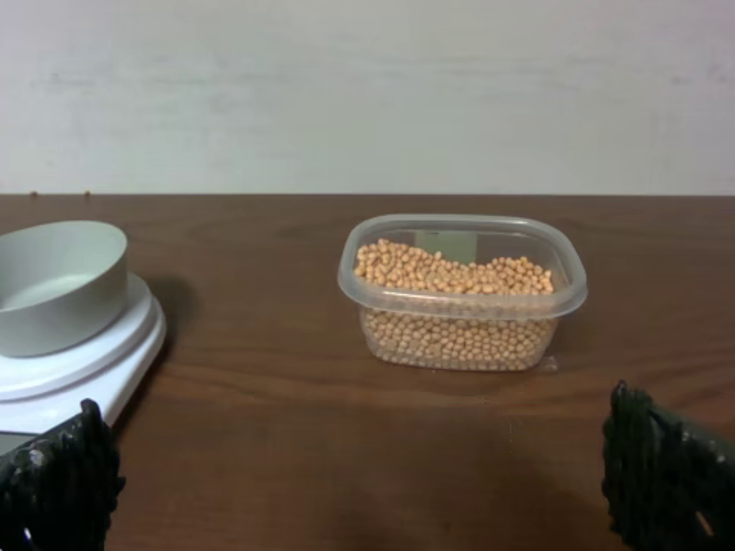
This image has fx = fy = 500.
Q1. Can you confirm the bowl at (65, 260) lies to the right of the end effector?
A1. nope

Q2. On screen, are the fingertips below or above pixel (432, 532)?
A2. above

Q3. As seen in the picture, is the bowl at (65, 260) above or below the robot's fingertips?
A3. above

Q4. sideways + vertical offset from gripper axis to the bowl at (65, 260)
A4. left: 22.1 cm, down: 8.0 cm

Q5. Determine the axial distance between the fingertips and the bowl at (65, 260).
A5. 27.9 cm

